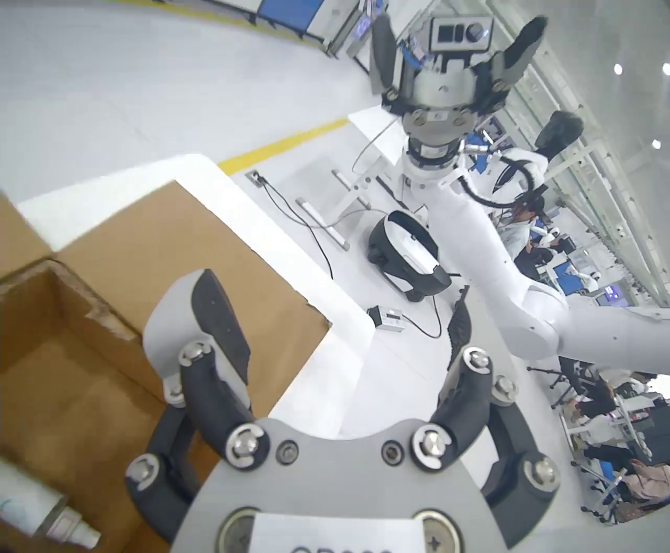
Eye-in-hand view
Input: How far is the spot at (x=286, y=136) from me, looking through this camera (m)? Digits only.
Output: 2.049
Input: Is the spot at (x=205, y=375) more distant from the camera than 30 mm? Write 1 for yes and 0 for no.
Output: 1
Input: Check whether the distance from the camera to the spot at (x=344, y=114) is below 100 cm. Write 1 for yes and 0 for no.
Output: 0
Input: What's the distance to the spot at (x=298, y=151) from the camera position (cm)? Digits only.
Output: 205.1
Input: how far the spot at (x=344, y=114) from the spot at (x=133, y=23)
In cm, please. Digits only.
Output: 225.2
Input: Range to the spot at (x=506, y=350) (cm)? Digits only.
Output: 8.9
